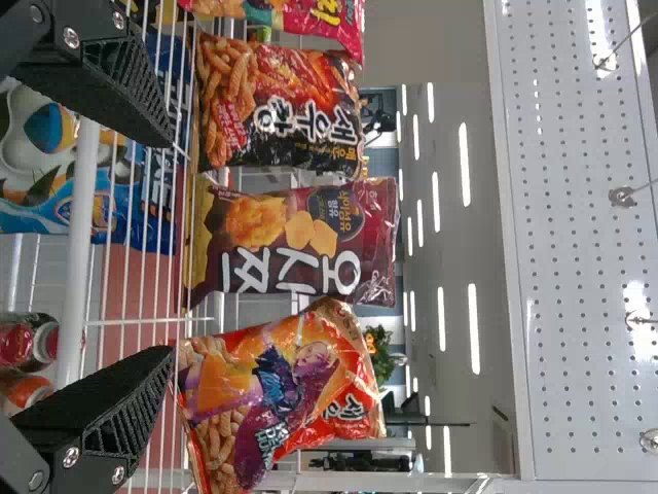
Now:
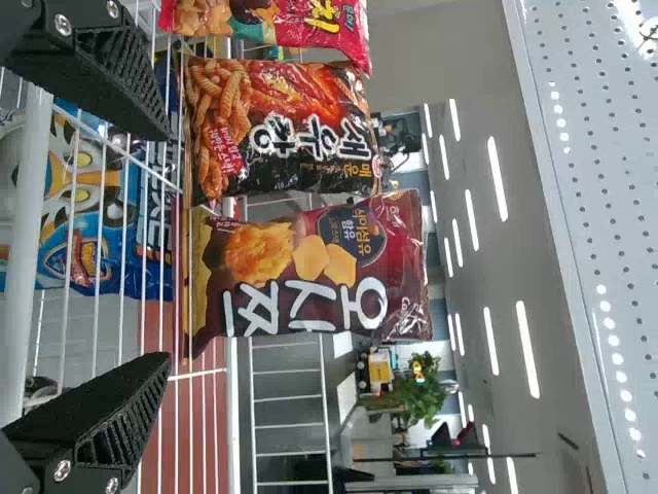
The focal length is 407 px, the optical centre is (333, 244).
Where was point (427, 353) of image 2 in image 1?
[380, 327]
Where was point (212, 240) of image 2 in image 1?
[214, 207]
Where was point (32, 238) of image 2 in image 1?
[88, 195]
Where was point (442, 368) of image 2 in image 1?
[393, 342]
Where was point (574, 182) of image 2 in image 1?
[524, 184]
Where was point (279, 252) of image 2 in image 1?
[273, 223]
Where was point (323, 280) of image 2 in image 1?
[308, 250]
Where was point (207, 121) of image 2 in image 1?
[216, 97]
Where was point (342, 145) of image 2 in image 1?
[333, 130]
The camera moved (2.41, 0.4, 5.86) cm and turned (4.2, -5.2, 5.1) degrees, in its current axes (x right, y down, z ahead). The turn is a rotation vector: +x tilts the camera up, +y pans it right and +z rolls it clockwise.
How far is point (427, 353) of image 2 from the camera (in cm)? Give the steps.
Same point in image 1: (380, 327)
Lens distortion: small
Corrected for the turn = (380, 327) rotated by (-4.2, 5.2, -5.1) degrees = (428, 354)
Shift in x = 428 − 427 = 1 px, too small to triangulate
Estimated depth ≈ 642.3 cm
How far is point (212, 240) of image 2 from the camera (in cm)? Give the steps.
Same point in image 1: (214, 207)
Lens distortion: small
Corrected for the turn = (214, 207) rotated by (-4.2, 5.2, -5.1) degrees = (252, 246)
Shift in x = 252 − 212 = 40 px
Pixels from centre = 252 − 333 = -81 px
Depth = (focal length × move right − pixels from centre × move ahead) / shift = (407 × 2.41 − (-81) × 5.86) / 40 = (980.87 − (-474.66)) / 40 = 1455.53 / 40 = 36.4 cm
